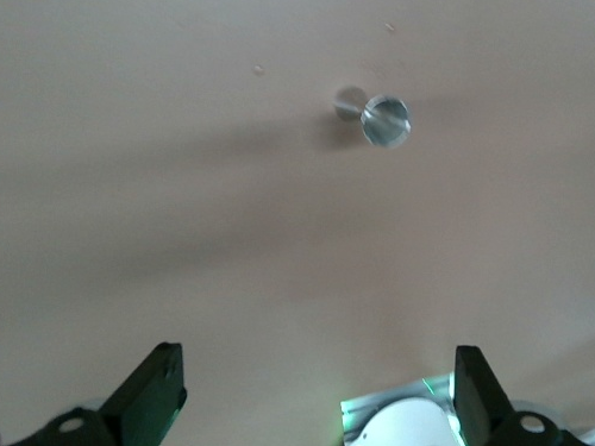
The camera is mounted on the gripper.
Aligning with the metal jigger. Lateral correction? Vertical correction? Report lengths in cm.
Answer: 4.3 centimeters right, then 9.9 centimeters up
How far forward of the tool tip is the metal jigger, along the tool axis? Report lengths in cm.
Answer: 29.1 centimeters
